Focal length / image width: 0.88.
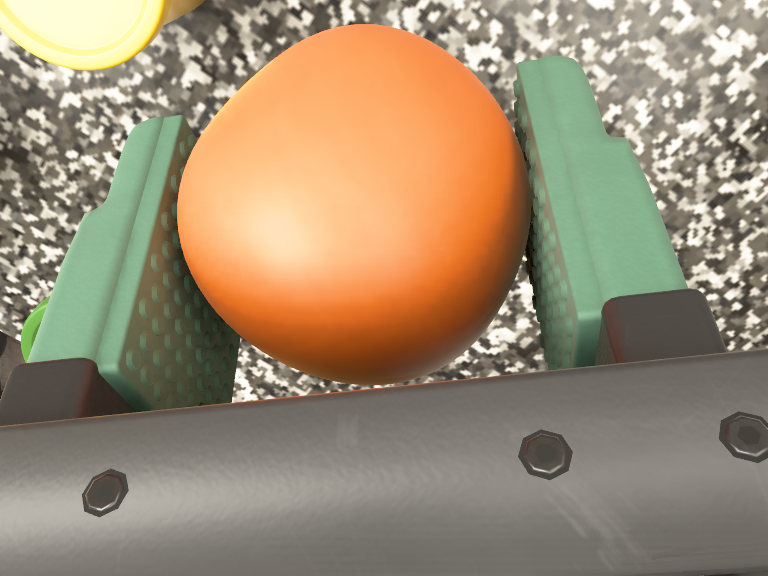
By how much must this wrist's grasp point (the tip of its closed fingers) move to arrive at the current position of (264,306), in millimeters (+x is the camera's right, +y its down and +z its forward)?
(-12, 25, -41)

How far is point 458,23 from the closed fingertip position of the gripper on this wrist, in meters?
0.196

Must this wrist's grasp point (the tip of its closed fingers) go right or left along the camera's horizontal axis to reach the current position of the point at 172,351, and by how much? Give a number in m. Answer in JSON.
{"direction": "left", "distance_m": 0.029}

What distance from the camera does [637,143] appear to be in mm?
323

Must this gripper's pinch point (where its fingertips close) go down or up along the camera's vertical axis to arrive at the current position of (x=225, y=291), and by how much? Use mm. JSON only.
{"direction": "down", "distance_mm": 23}

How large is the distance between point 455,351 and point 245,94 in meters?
0.047

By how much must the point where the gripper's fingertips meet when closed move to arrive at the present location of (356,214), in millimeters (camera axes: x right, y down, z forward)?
(0, 14, -47)

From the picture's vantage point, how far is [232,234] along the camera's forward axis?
86 millimetres

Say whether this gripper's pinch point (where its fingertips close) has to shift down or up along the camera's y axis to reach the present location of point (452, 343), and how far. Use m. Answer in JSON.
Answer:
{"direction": "down", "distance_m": 0.030}

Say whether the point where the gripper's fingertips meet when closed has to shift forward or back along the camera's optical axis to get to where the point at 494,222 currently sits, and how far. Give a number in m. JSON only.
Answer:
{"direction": "back", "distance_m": 0.037}

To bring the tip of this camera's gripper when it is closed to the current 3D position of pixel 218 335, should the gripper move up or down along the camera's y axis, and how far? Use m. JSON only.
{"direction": "down", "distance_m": 0.031}

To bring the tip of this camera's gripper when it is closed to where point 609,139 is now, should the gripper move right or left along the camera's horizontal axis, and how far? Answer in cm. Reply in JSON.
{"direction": "right", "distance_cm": 3.5}

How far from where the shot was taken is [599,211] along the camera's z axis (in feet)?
0.286

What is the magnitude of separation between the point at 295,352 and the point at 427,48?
0.157ft

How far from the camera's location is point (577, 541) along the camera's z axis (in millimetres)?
57

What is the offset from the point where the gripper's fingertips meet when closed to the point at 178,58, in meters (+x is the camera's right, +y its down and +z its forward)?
(-0.091, -0.083, 0.182)

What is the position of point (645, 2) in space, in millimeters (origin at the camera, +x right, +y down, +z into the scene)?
(112, -122, 290)

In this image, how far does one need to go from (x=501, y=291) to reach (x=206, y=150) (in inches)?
1.83

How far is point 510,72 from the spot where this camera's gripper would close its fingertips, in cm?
20.3

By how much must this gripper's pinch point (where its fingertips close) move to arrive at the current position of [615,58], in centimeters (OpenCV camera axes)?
(10.7, -8.0, 17.3)
